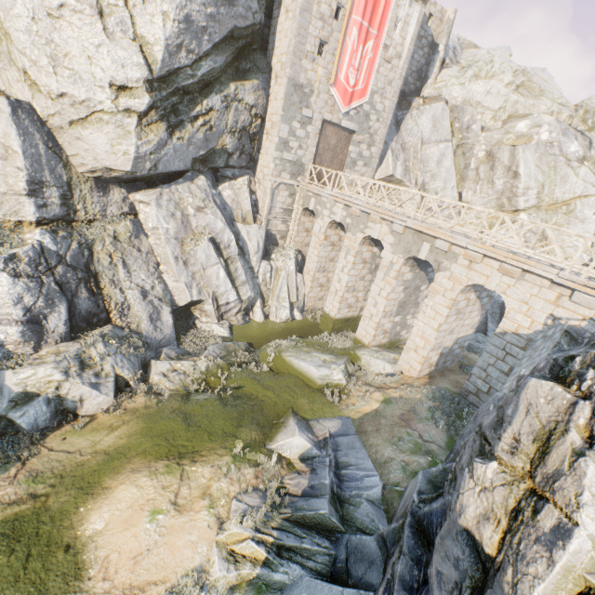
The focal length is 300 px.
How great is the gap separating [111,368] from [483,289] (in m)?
16.3

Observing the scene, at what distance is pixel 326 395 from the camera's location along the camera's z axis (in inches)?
480

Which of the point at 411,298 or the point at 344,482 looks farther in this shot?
the point at 411,298

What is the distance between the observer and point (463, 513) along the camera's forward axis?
3.93 m

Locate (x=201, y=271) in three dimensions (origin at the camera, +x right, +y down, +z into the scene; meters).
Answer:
(-5.29, -1.40, 16.34)

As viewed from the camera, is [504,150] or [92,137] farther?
[504,150]

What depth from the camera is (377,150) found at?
883 inches

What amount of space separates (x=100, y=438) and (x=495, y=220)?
29519 mm

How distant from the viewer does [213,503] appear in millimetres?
7898

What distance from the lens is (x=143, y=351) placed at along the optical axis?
13.4 meters

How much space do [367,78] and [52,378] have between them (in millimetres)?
23109

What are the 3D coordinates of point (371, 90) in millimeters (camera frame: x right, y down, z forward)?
(4942, -13830, 19891)

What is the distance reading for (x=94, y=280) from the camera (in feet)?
43.9

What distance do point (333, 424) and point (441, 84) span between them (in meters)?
29.0

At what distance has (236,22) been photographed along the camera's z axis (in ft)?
49.3

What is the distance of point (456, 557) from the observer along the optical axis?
377cm

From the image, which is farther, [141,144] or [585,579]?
[141,144]

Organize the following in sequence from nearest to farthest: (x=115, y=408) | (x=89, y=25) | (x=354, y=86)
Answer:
(x=115, y=408) < (x=89, y=25) < (x=354, y=86)

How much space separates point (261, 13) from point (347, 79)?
19.1 feet

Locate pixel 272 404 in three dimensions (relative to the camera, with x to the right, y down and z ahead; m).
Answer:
(-0.97, 4.22, 11.68)

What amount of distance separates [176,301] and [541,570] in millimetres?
16092

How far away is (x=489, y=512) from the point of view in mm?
3641

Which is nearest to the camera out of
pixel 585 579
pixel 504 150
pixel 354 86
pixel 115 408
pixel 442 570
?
pixel 585 579
